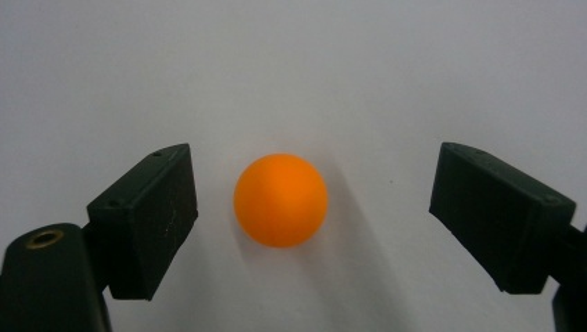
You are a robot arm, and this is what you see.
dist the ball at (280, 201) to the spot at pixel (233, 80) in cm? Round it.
9 cm.

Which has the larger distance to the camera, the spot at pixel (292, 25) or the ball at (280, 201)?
The spot at pixel (292, 25).

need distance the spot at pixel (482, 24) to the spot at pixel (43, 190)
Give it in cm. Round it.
26 cm.

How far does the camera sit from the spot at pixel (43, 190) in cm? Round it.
15 cm.

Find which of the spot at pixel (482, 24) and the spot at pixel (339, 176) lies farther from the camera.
The spot at pixel (482, 24).

